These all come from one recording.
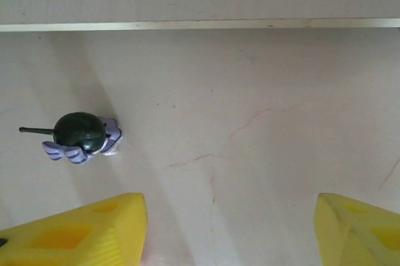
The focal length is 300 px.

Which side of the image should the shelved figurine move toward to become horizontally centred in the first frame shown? Right.
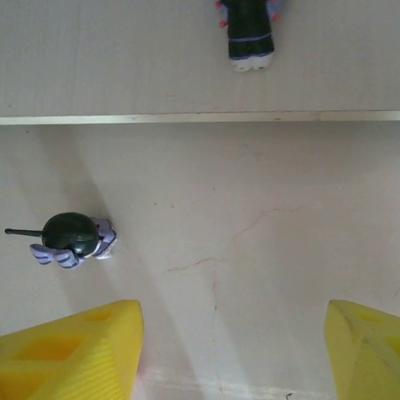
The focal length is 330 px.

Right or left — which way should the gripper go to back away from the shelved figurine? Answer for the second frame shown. Right.
